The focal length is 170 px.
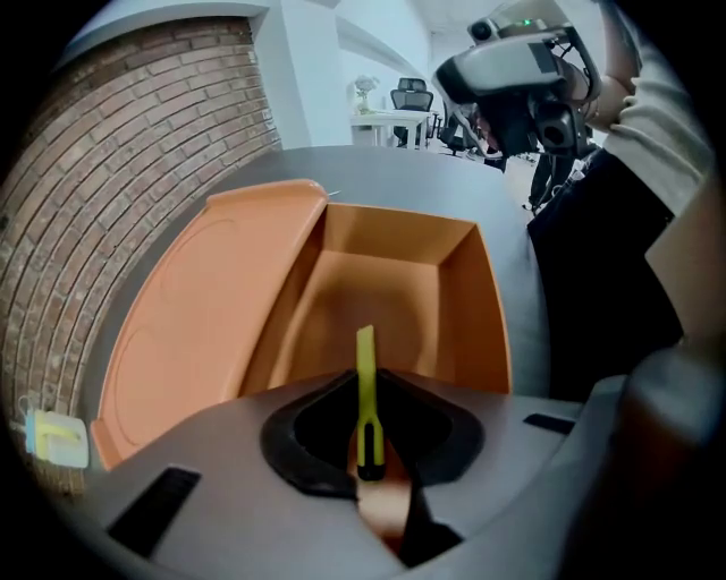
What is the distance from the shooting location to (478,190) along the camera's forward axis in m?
0.248

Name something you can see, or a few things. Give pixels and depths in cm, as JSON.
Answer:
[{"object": "knife", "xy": [365, 386], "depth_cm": 10.0}]

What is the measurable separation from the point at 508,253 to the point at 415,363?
6.97 inches

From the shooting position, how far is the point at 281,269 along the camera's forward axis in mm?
84

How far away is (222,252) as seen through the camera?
3.68 inches

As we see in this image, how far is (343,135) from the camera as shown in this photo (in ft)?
2.588

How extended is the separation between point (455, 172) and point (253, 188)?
0.364 metres

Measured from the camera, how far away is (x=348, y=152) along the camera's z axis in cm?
37.2

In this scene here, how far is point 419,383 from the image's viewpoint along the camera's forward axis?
0.079 metres

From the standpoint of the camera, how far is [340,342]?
0.409ft

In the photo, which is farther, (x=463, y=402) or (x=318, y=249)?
(x=318, y=249)

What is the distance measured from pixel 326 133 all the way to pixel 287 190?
921 mm

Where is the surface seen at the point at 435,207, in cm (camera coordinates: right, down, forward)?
(10.0, -11.4, 21.7)

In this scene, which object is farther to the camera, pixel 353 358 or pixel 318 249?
pixel 318 249

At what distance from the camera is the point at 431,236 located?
5.29 inches

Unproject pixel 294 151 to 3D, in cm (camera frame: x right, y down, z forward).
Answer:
(-22.4, -44.4, 43.9)

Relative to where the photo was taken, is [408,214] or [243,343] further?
[408,214]
